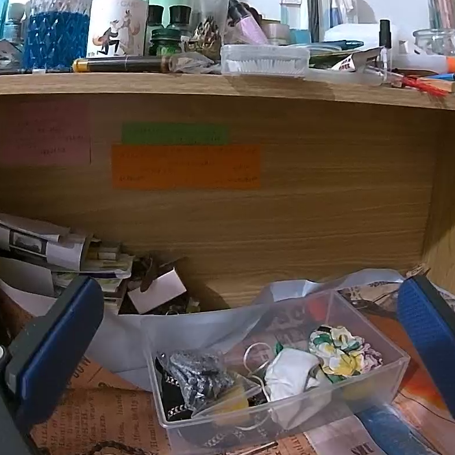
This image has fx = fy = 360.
To blur out the orange strip at (140, 167) for privacy, which half of the image can stay sharp, right or left?
=> Right.
Would the right arm have the shorter reach to the orange strip at (140, 167), if arms stood at the photo's left and right edges?
=> No.
